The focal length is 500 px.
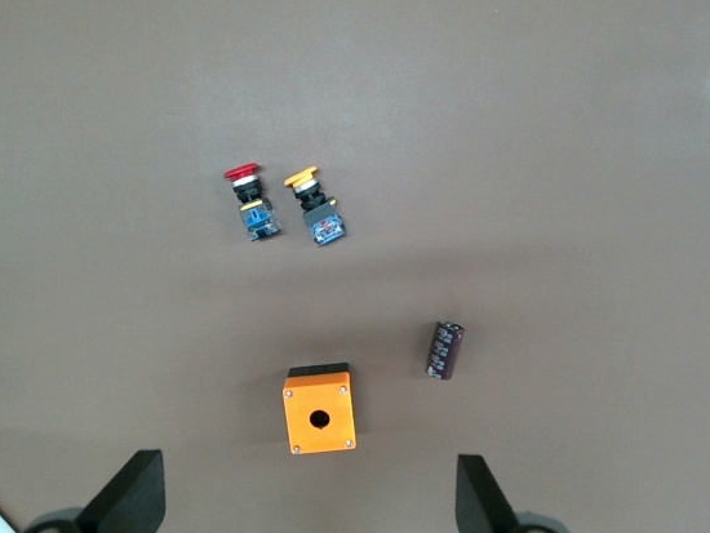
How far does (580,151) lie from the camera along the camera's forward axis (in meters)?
0.548

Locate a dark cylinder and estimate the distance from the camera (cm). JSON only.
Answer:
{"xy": [447, 347], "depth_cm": 55.7}

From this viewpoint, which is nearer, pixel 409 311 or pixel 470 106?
pixel 470 106

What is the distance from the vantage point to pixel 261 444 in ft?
1.974

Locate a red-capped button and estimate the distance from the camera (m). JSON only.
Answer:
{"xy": [251, 199], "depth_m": 0.530}

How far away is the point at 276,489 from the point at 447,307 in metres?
0.311

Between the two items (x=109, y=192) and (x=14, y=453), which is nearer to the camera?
(x=109, y=192)

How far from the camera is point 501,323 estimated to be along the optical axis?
0.580 meters

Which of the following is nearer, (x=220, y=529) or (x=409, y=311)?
(x=409, y=311)

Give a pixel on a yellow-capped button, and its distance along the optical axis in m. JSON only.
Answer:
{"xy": [313, 205], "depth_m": 0.534}

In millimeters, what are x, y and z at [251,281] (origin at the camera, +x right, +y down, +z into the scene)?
(-118, 18, 568)

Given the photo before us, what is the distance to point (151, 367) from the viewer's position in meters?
0.583

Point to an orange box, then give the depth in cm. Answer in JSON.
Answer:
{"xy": [320, 413], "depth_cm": 54.4}

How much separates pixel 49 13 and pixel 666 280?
0.731 metres

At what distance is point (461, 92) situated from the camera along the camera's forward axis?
1.758 feet

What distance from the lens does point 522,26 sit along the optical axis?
1.724ft

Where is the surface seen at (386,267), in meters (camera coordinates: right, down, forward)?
(0.036, 0.002, 0.567)

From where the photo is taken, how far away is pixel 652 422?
606mm

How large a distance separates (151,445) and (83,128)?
1.238 feet

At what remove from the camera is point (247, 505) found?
61.6 centimetres

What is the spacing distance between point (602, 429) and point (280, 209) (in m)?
0.469
